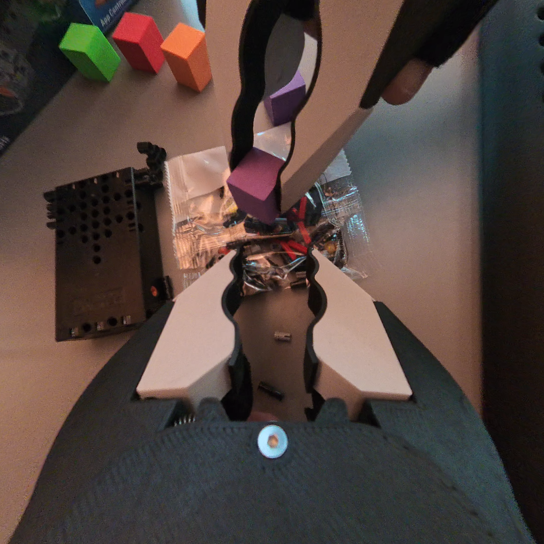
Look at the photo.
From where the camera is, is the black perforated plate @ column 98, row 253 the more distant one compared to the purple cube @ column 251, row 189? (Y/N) Y
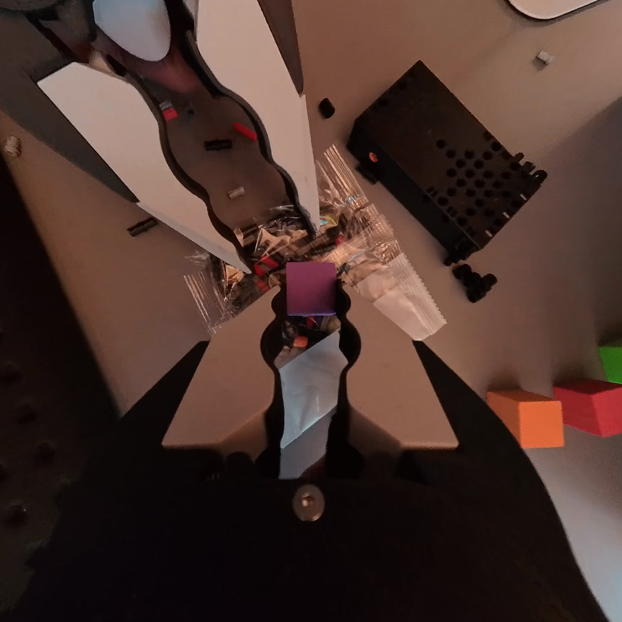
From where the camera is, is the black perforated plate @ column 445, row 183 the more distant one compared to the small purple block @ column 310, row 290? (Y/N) Y
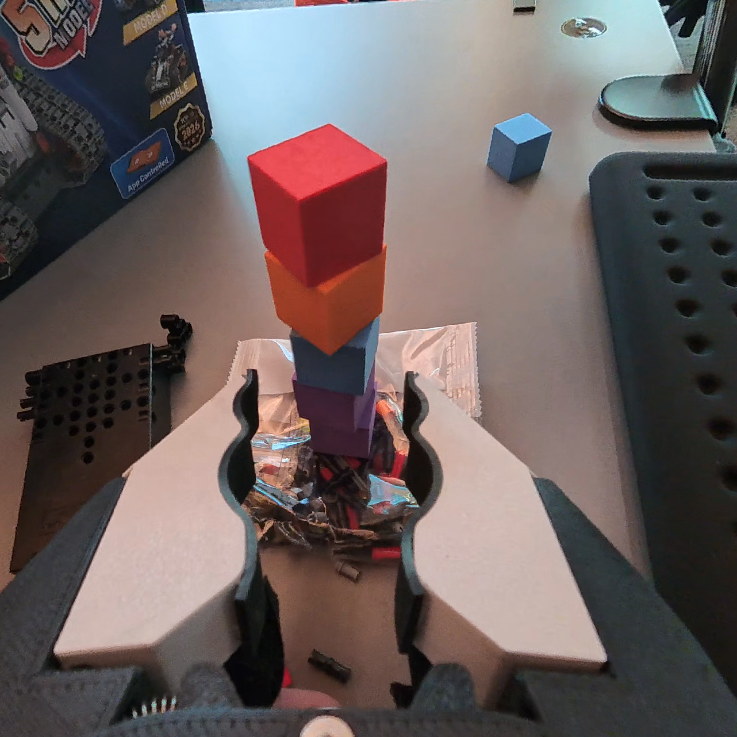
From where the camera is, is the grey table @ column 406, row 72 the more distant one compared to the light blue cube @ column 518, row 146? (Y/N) Y
